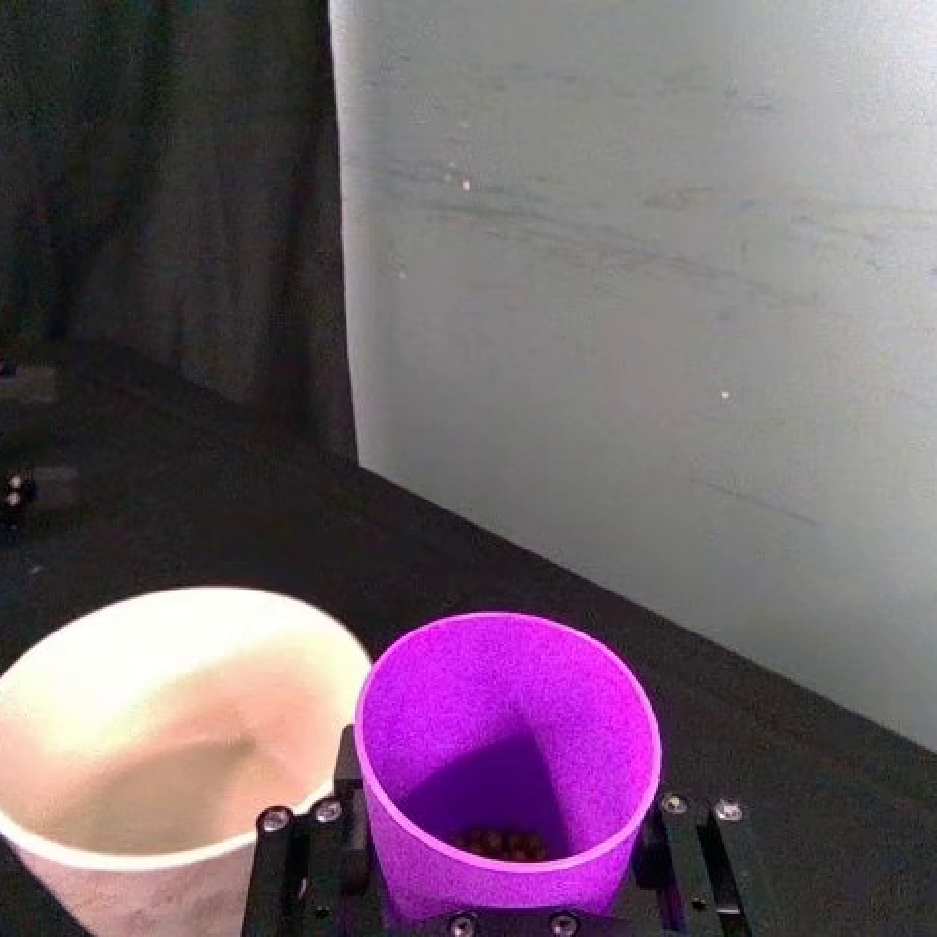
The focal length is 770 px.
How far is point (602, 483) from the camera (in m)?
0.81
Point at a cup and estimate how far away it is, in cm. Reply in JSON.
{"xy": [182, 711], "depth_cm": 32.4}
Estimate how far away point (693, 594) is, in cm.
78.2
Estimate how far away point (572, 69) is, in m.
0.70
